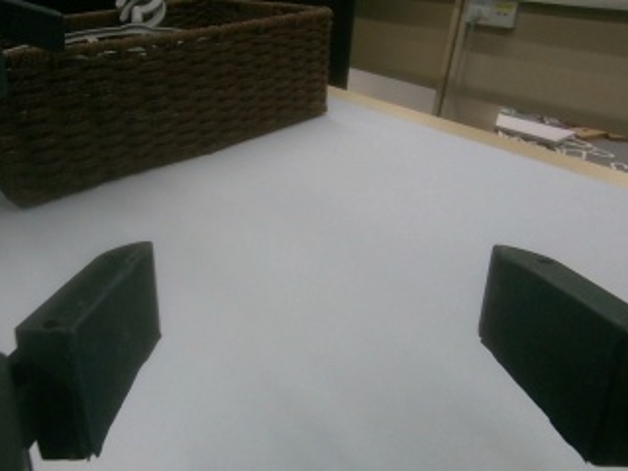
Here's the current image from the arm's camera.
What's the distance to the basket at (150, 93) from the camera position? 377 millimetres
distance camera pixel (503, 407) 218 millimetres
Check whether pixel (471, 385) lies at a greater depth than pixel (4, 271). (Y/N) N
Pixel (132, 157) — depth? 391 millimetres
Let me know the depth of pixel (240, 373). 225 millimetres
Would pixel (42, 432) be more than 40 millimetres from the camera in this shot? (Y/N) Y
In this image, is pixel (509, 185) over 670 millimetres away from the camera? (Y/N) N
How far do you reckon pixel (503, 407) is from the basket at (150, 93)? 361 millimetres
